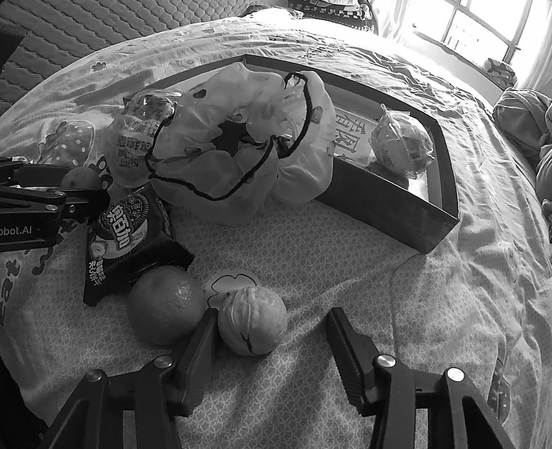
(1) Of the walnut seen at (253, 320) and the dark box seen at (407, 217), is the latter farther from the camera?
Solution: yes
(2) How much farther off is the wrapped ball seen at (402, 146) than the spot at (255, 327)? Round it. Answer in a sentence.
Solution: Depth-wise, the wrapped ball seen at (402, 146) exceeds the spot at (255, 327) by 6 cm.
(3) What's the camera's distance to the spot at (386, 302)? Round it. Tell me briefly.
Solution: The spot at (386, 302) is at a depth of 13 cm.
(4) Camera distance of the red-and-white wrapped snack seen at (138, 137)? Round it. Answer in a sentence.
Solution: The distance from the camera to the red-and-white wrapped snack seen at (138, 137) is 13 cm.
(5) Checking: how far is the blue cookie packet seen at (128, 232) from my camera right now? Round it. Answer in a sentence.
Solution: Measured from the camera, the blue cookie packet seen at (128, 232) is 11 cm away.
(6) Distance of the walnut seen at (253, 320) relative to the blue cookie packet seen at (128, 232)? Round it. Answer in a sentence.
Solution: As the crow flies, the blue cookie packet seen at (128, 232) to the walnut seen at (253, 320) is 8 cm.
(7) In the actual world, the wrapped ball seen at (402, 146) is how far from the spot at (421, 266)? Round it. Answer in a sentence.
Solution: The Euclidean distance from the wrapped ball seen at (402, 146) to the spot at (421, 266) measures 8 cm.
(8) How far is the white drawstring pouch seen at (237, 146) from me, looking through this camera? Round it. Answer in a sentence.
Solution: Judging by eye, the white drawstring pouch seen at (237, 146) is 13 cm from the camera.
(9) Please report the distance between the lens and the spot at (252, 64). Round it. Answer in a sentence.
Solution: The distance from the camera to the spot at (252, 64) is 33 cm.
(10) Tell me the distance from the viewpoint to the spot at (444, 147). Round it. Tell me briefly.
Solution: The spot at (444, 147) sits 21 cm from the camera.
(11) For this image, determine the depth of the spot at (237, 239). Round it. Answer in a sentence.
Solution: Along the camera's viewing axis, the spot at (237, 239) is 14 cm out.
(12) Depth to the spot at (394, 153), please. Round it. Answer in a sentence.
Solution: The distance between the lens and the spot at (394, 153) is 16 cm.
